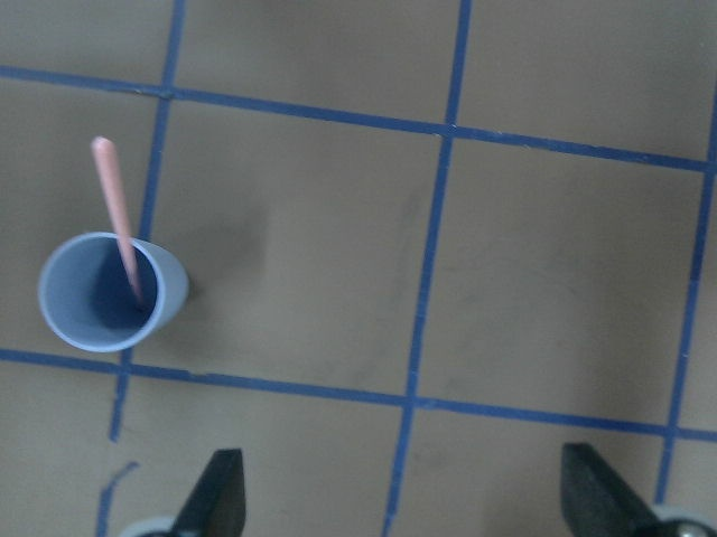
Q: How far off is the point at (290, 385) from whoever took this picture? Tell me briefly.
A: Measured from the camera, the point at (290, 385) is 44.7 cm away.
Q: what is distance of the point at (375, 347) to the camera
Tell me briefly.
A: In this image, the depth of the point at (375, 347) is roughly 44.9 cm.
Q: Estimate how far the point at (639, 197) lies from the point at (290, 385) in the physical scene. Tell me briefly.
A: Measured point to point, the point at (290, 385) and the point at (639, 197) are 34.5 cm apart.
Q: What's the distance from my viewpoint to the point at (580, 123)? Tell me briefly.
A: The point at (580, 123) is at a depth of 45.2 cm.
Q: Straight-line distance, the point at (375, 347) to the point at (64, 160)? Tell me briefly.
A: The point at (375, 347) and the point at (64, 160) are 30.6 cm apart.
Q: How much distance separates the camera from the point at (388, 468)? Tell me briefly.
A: From the viewpoint of this photo, the point at (388, 468) is 45.2 cm away.
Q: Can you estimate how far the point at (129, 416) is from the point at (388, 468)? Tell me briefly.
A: The point at (388, 468) and the point at (129, 416) sit about 22.6 cm from each other.
